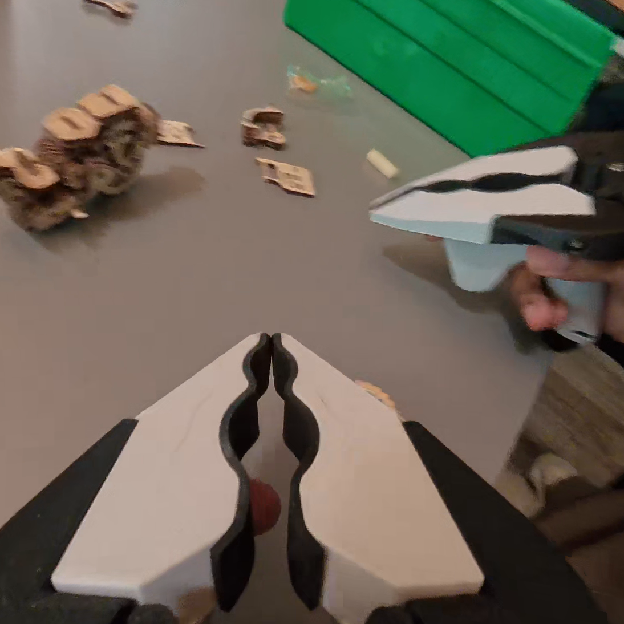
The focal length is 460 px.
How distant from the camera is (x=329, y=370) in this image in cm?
11.0

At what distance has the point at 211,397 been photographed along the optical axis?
0.097m

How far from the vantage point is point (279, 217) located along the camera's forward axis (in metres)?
0.294

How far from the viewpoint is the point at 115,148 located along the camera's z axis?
0.733ft

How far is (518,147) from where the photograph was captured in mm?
271

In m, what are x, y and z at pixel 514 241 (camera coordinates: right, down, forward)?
(0.096, -0.031, 0.238)

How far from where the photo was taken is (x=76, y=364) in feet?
0.577

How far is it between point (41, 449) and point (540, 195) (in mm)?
243

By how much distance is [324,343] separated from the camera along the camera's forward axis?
238mm

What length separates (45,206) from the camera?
0.201 metres

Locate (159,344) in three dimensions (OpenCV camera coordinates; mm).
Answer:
(-68, 16, 198)

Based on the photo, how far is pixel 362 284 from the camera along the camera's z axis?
283 mm

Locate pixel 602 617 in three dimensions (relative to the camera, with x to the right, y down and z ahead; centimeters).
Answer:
(3.8, 4.1, 5.9)
